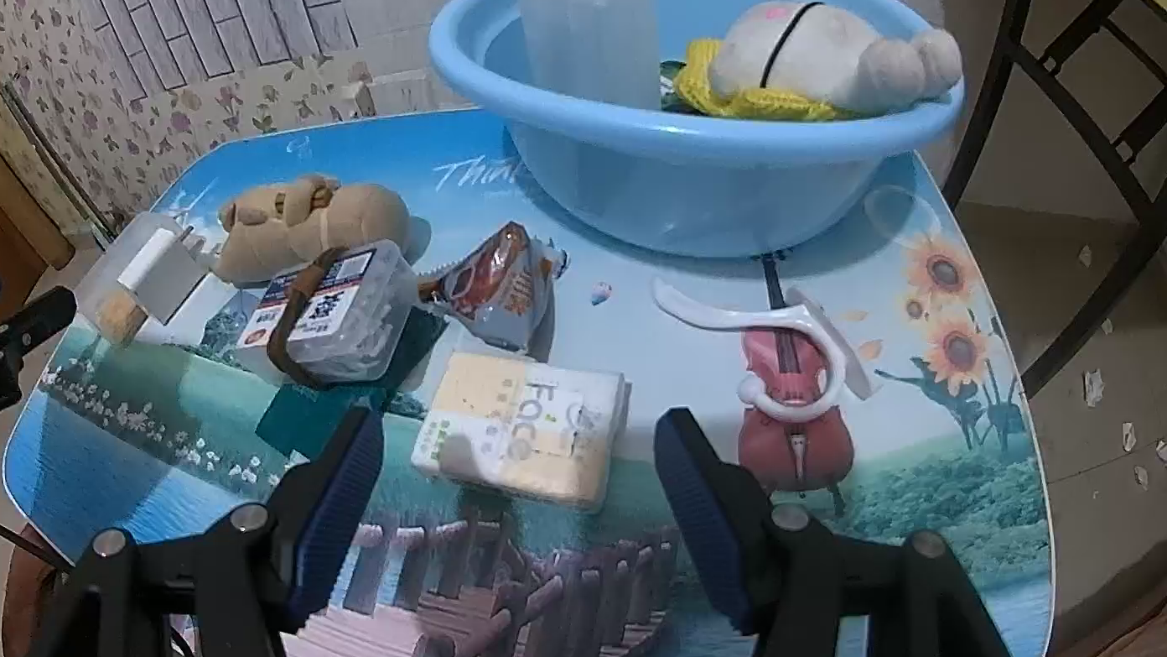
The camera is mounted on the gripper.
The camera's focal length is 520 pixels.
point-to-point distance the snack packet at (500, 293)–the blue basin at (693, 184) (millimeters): 81
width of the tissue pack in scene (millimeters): 62
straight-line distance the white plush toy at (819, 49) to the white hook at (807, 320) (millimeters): 102
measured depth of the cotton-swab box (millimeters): 173
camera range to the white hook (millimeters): 174
